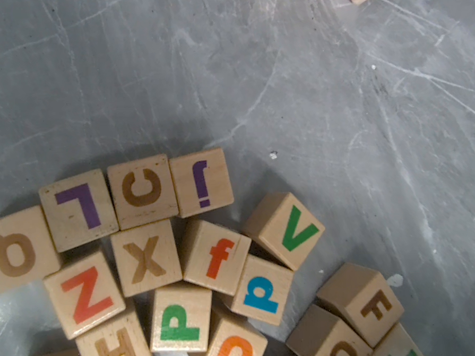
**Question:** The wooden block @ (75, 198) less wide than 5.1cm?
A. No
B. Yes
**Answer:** B. Yes

